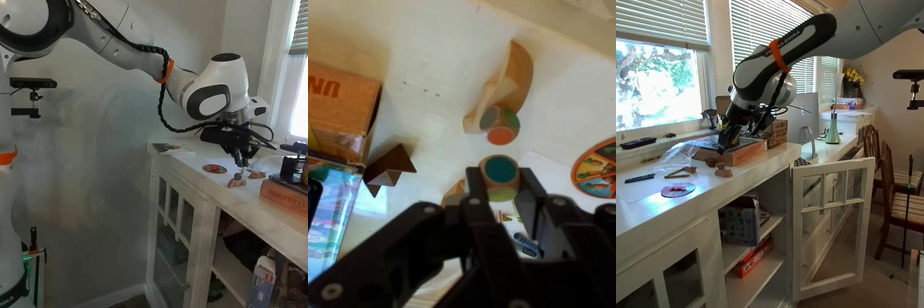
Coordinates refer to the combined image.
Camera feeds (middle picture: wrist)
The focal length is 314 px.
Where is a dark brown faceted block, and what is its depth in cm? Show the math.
Pixel: (390, 165)
Endpoints: (365, 184), (409, 156)
Size in pixels = √((409 - 365)² + (184 - 156)²) = 52 px
Actual size ≈ 4.8 cm
Distance = focal length × actual size / size in pixels = 314 × 4.8 / 52 = 29.0 cm
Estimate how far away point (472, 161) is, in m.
0.285
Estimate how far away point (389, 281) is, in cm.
8.9
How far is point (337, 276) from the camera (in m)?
0.086
